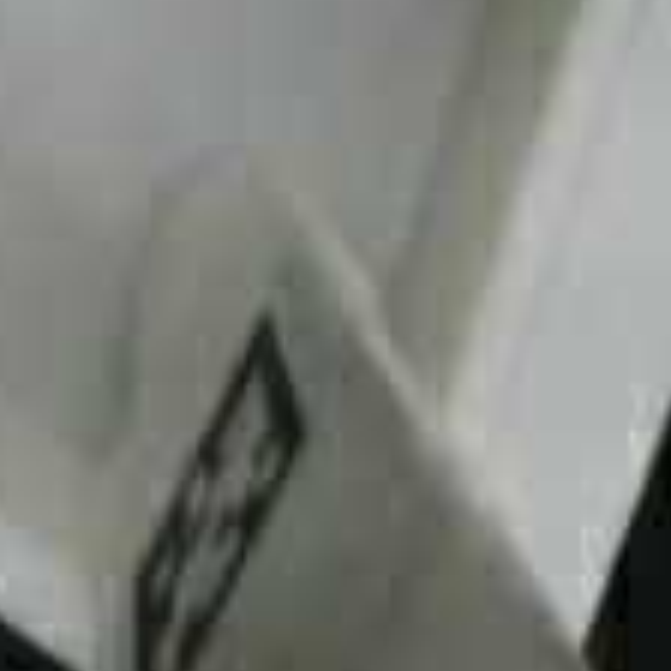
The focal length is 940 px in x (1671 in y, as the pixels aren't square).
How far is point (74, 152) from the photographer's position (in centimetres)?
13.5

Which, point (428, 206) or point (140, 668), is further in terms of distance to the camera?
point (428, 206)

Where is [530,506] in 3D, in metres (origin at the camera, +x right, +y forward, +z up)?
(0.026, 0.130, -0.013)

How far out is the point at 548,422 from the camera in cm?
12.8

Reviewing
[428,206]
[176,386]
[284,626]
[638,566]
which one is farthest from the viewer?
[638,566]

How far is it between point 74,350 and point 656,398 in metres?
0.082

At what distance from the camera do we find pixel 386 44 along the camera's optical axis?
0.469 feet

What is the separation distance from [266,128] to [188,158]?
0.012 metres

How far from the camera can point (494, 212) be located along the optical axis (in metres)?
0.126

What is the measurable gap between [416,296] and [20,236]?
59 mm

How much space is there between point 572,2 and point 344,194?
0.039 meters

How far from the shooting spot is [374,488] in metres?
0.063

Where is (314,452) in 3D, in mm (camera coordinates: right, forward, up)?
(-2, 73, -5)

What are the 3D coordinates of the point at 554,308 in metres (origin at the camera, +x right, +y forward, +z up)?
(0.028, 0.126, 0.002)

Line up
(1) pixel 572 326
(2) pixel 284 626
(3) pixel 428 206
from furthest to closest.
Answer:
(3) pixel 428 206 → (1) pixel 572 326 → (2) pixel 284 626

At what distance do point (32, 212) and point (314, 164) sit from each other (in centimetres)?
4.2

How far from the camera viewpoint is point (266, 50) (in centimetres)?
13.9

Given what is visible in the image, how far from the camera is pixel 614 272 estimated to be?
0.416 feet

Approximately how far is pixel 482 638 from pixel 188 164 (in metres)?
0.094

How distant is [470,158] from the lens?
13.7 centimetres

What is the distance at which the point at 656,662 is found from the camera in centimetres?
17.2

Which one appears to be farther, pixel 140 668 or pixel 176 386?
pixel 176 386
